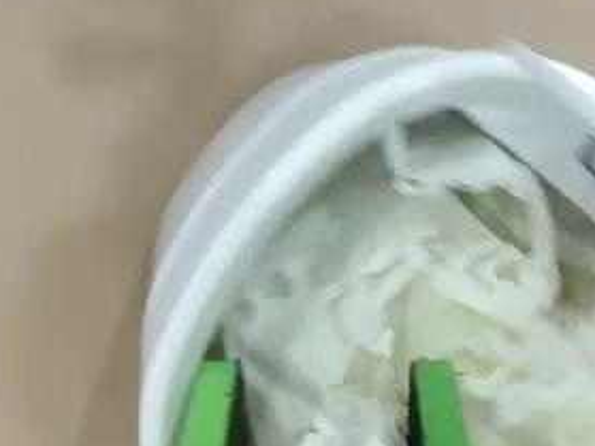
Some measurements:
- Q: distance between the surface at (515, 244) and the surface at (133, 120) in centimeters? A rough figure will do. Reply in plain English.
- They're about 14 cm apart.
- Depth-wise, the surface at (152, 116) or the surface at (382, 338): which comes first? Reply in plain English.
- Pretty sure it's the surface at (382, 338).
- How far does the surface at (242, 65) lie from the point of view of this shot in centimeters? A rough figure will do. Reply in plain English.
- Looks like 26 cm.
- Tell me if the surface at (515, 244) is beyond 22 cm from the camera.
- Nope.
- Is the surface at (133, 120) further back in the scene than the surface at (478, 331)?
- Yep.
